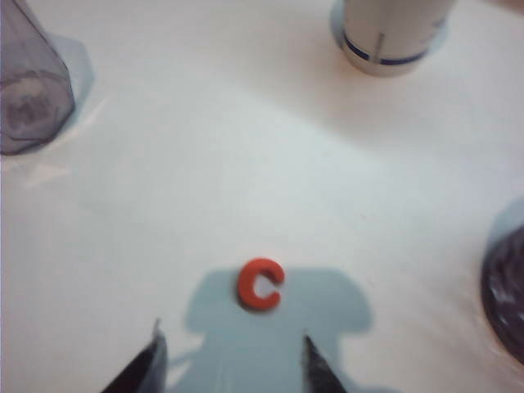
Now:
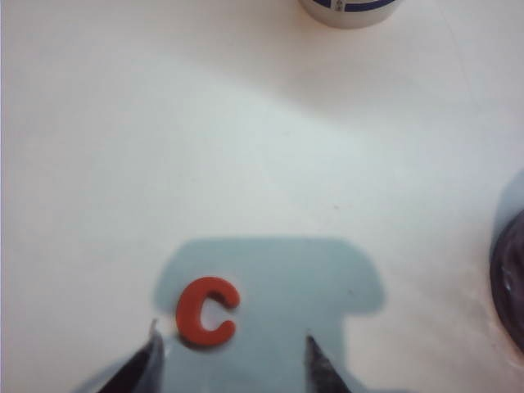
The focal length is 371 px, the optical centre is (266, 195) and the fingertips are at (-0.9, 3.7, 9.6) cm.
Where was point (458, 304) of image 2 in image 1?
[453, 301]
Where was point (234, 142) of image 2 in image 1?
[286, 160]
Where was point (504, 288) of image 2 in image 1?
[490, 290]
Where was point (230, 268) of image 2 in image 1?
[280, 253]
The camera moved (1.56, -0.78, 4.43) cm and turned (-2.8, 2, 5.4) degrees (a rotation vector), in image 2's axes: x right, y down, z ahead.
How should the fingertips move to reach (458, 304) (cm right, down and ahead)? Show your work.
Same point in image 1: (453, 301)
Lens distortion: small
Corrected for the turn = (453, 301) rotated by (2.8, -2, -5.4) degrees = (443, 263)
Disparity in y = 263 - 304 = -41 px
Pixels from centre = 263 - 195 = 68 px
Depth = (focal length × move down - pixels from centre × move ahead) / disparity = (371 × (-0.78) - 68 × 4.43) / (-41) = (-289.38 - 301.24) / (-41) = -590.62 / (-41) = 14.4 cm
Right of the camera = (x - centre x) × depth / focal length = (458 - 266) × 14.4 / 371 = 7.5 cm
Down from the camera = (y - centre y) × depth / focal length = (304 - 195) × 14.4 / 371 = 4.2 cm
Offset = (right, down, depth) - fingertips = (7.5, 4.2, 14.4) - (-0.9, 3.7, 9.6) = (8.4, 0.5, 4.8) cm
If I closed now, would that point be between the fingertips? no
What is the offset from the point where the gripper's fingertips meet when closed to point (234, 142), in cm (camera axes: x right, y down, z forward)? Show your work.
Same point in image 1: (286, 160)
Lens distortion: small
Corrected for the turn = (286, 160) rotated by (2.8, -2, -5.4) degrees = (269, 141)
Disparity in x = 269 - 234 = 35 px
Pixels from centre = 269 - 266 = 3 px
Depth = (focal length × move right - pixels from centre × move ahead) / disparity = (371 × 1.56 - 3 × 4.43) / 35 = (578.76 - 13.29) / 35 = 565.47 / 35 = 16.2 cm
Right of the camera = (x - centre x) × depth / focal length = (234 - 266) × 16.2 / 371 = -1.4 cm
Down from the camera = (y - centre y) × depth / focal length = (142 - 195) × 16.2 / 371 = -2.3 cm
Offset = (right, down, depth) - fingertips = (-1.4, -2.3, 16.2) - (-0.9, 3.7, 9.6) = (-0.5, -6.0, 6.6) cm
If I closed now, would that point be between the fingertips? no
